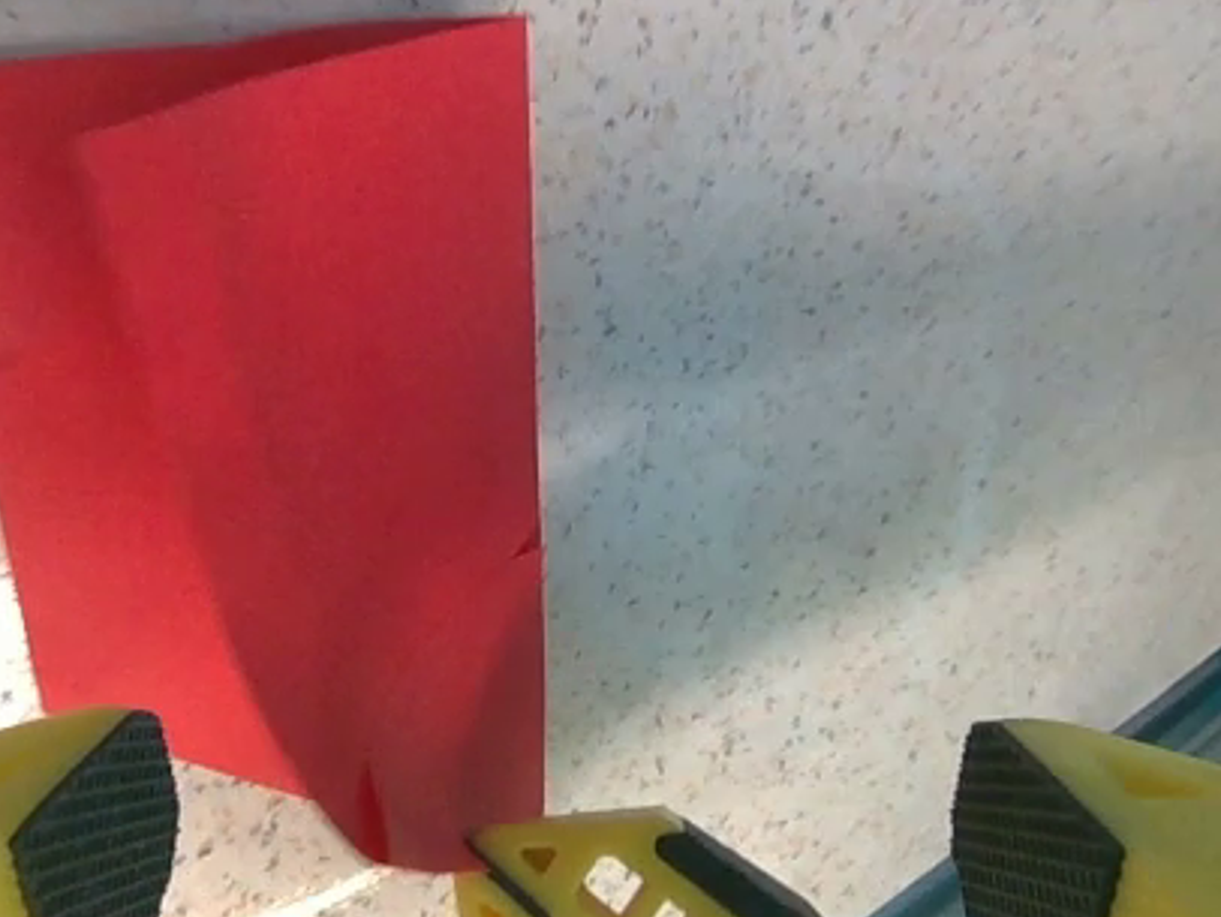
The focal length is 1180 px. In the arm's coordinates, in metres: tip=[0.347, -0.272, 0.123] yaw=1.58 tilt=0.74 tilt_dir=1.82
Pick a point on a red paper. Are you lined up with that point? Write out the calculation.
Red paper: at (242, 266)
Where the gripper would land if lowered vertically: (80, 405)
Offset right in the image ≈ 0.025 m
Offset up in the image ≈ 0.018 m
Image right, in the arm's axes = (cos(yaw), sin(yaw)) = (cos(1.58), sin(1.58)) = (-0.009, 1.000)
Image up, in the arm's axes = (-sin(yaw), cos(yaw)) = (-1.000, -0.009)
Move = offset right × image right + offset up × image up = 0.025 × (-0.009, 1.000) + 0.018 × (-1.000, -0.009) = (-0.018, 0.025) m
New position = tip + move = (0.347, -0.272) + (-0.018, 0.025) = (0.329, -0.247) m
Length of the move = √((-0.018)² + 0.025²) = 0.031 m
Lined up (within 0.02 m)? 0.031 ≥ 0.02, so no
